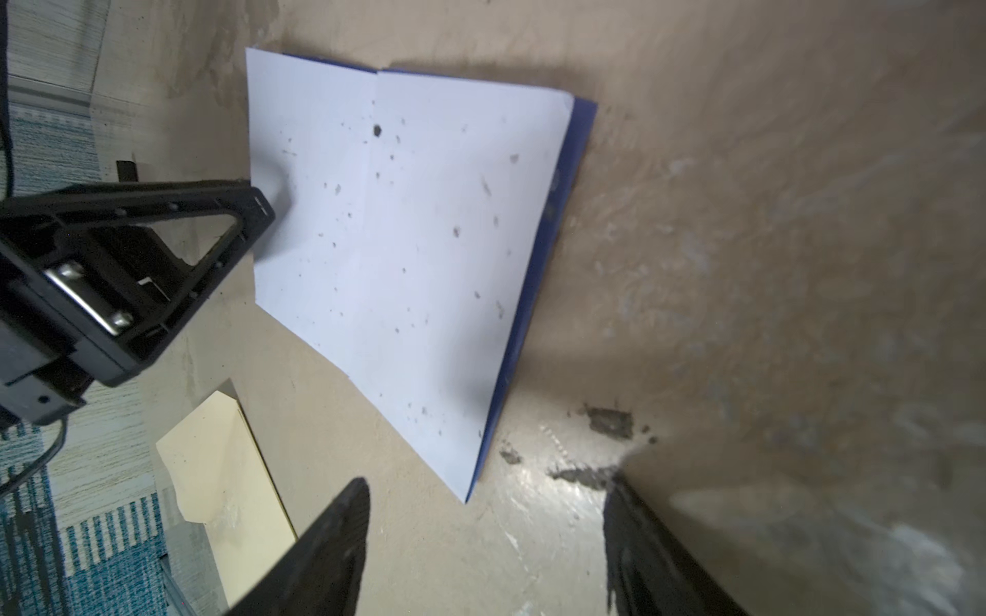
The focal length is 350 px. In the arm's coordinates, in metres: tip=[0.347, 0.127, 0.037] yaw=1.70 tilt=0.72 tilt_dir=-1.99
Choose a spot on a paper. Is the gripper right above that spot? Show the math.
Paper: pixel (213, 463)
Spot straight below the gripper: (534, 462)
Error right in the image ~ -0.328 m
Error up in the image ~ -0.112 m
Image right, in the arm's axes = (cos(yaw), sin(yaw)) = (cos(1.70), sin(1.70)) = (-0.129, 0.992)
Image up, in the arm's axes = (-sin(yaw), cos(yaw)) = (-0.992, -0.129)
Move = error right * image right + error up * image up = -0.328 * (-0.129, 0.992) + (-0.112) * (-0.992, -0.129) = (0.153, -0.311) m
Target = tip + move = (0.347, 0.127) + (0.153, -0.311) = (0.500, -0.184) m
Distance to move = sqrt(0.153**2 + (-0.311)**2) = 0.347 m
Lined up (within 0.02 m)? 0.347 >= 0.02, so no
